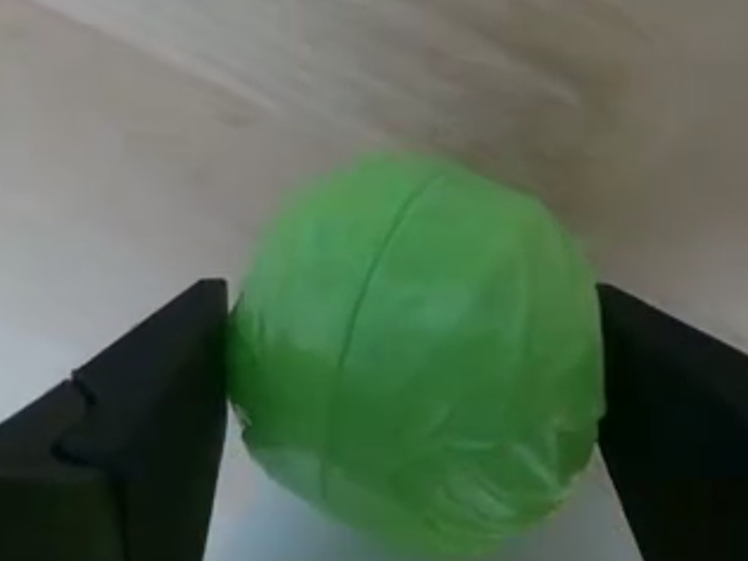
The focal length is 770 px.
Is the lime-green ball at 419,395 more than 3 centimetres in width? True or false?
True.

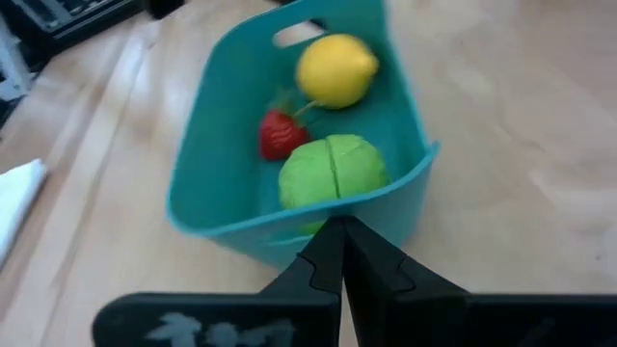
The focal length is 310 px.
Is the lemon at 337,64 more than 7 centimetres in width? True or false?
False.

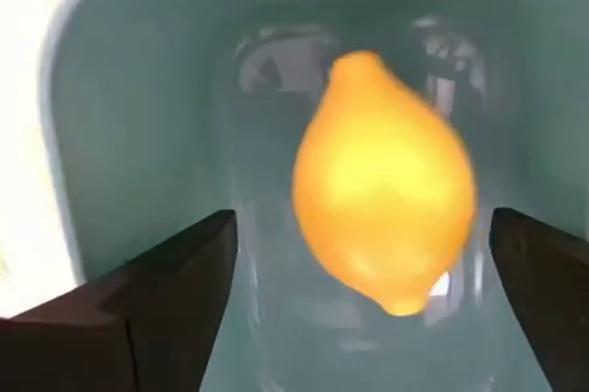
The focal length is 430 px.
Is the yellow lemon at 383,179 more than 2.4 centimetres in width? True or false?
True.

